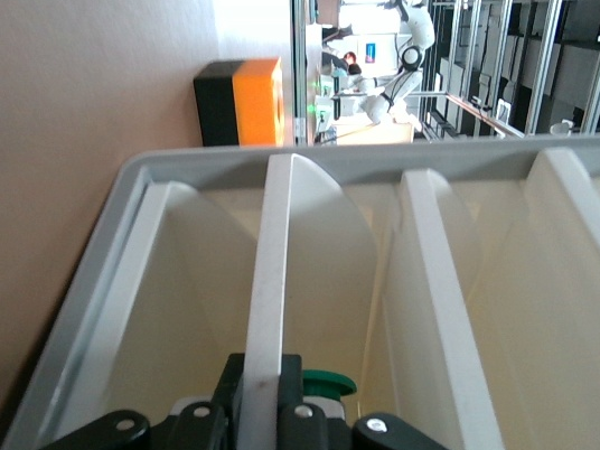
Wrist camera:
Input: Depth estimate for point (233, 197), please.
Output: 24.4 centimetres
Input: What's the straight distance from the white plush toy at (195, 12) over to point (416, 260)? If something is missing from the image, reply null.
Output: null
Input: What's the distance to the green cap from the camera position? If something is missing from the image, reply null.
Output: 20.2 centimetres
Input: Find the depth of point (214, 273).
Output: 25.6 centimetres
